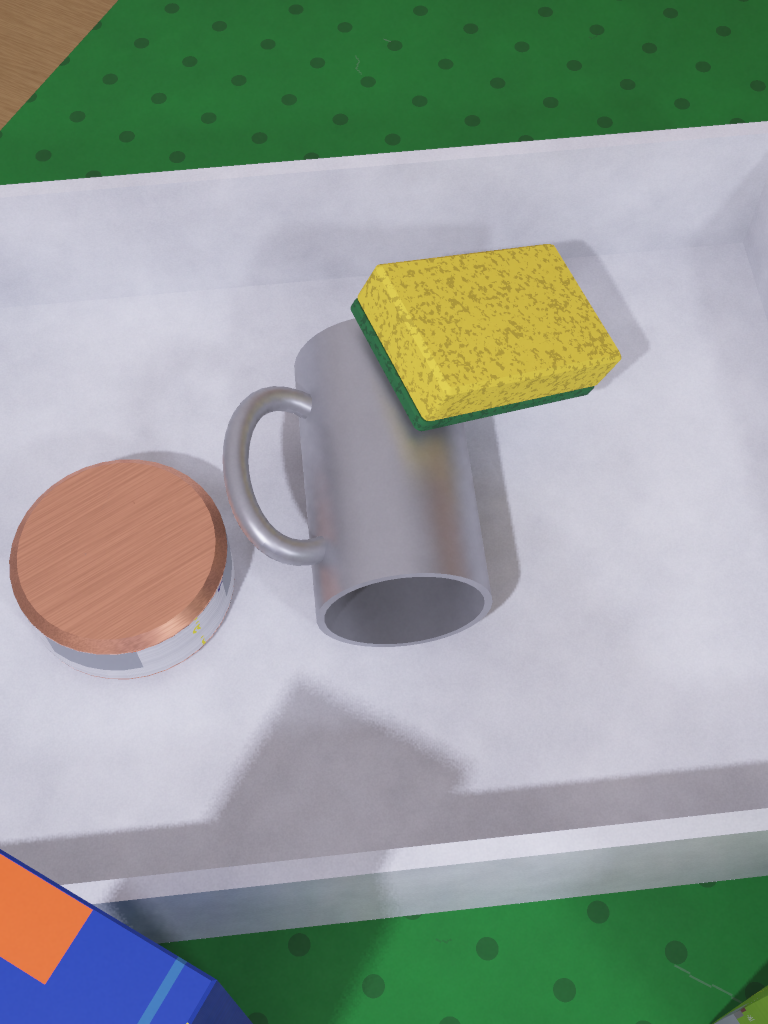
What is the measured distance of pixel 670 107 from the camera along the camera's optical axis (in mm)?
653

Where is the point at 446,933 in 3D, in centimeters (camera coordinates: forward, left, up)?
(45.8, -2.3, -15.3)

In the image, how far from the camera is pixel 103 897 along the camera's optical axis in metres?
0.392

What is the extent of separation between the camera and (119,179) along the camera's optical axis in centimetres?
53.2

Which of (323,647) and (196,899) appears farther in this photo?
(323,647)

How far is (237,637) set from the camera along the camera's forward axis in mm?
510

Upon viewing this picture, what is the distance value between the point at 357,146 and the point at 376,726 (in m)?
0.308

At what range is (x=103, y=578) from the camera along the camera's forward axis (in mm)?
484

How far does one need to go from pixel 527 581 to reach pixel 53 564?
190mm

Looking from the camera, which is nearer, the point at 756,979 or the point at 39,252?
the point at 756,979

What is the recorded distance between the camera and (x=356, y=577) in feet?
1.489

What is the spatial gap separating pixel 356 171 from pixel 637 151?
0.122m

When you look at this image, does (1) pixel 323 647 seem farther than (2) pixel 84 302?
No

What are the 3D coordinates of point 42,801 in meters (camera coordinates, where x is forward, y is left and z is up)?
(0.479, 0.130, -0.110)

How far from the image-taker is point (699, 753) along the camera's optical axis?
48.6cm

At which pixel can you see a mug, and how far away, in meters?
(368, 501), 0.465 meters

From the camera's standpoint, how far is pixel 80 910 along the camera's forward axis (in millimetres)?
271

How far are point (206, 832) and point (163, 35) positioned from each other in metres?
0.433
